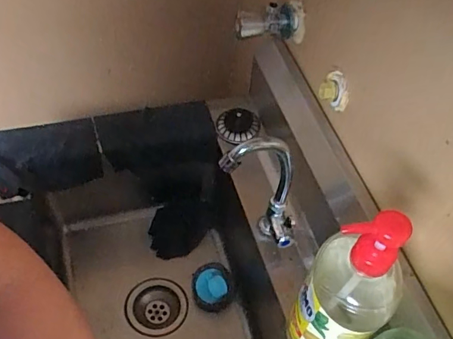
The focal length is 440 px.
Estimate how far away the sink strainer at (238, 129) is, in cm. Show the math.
Edges: (215, 126), (260, 126)
Real span ≈ 7.7 cm
Apparent span = 260 - 215 = 45 px
Depth = focal length · real span / apparent span = 440 · 7.7 / 45 = 75.3 cm
